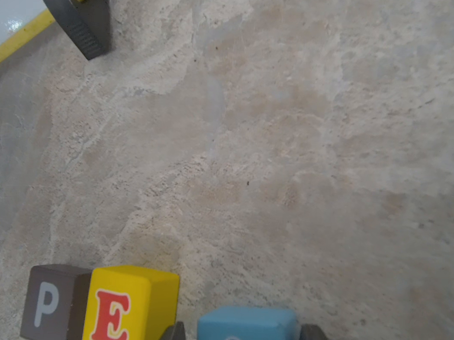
Operator: The block at <247, 339> vs. the cube at <59, 283> — which is nearer the gripper? Answer in a sentence.
Robot: Of the cube at <59, 283> and the block at <247, 339>, the fingertips are closer to the block.
